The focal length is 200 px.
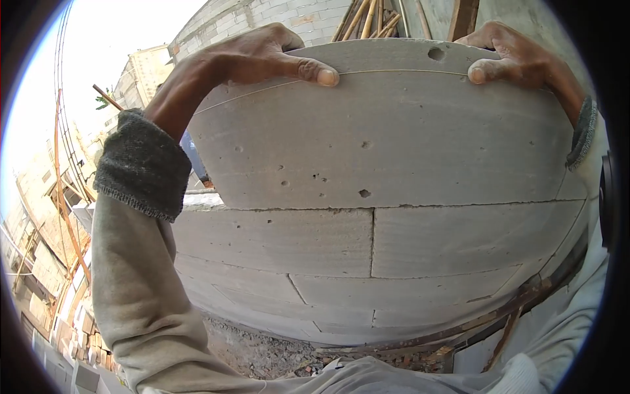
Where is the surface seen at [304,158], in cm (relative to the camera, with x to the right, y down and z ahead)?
(-0.5, -5.0, 22.9)

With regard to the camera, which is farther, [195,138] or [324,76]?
[195,138]

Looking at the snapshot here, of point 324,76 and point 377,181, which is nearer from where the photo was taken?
point 324,76

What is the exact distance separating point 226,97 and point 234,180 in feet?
0.398

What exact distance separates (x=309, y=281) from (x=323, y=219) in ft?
0.715

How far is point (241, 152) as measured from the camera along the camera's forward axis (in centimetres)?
24.1

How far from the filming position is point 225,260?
19.14 inches

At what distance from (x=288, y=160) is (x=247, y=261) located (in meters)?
0.308

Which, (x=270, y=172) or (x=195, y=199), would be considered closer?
(x=270, y=172)

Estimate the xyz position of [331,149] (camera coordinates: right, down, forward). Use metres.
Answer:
(0.025, -0.057, 0.214)

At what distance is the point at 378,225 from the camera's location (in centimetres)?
28.0

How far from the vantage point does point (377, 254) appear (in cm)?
32.7

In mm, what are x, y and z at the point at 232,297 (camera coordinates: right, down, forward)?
(-321, 401, 744)

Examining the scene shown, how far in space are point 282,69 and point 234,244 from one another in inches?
14.16

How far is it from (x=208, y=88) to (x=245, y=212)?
216mm

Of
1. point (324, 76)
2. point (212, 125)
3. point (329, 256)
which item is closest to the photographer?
point (324, 76)

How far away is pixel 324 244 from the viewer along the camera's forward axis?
33.5 centimetres

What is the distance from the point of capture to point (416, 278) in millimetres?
358

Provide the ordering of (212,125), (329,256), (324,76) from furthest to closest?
1. (329,256)
2. (212,125)
3. (324,76)

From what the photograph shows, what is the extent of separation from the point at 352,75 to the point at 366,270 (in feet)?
1.109

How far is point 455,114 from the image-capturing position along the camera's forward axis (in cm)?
15.1

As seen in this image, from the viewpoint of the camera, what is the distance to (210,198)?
38.4 cm

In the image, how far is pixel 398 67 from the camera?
0.458ft
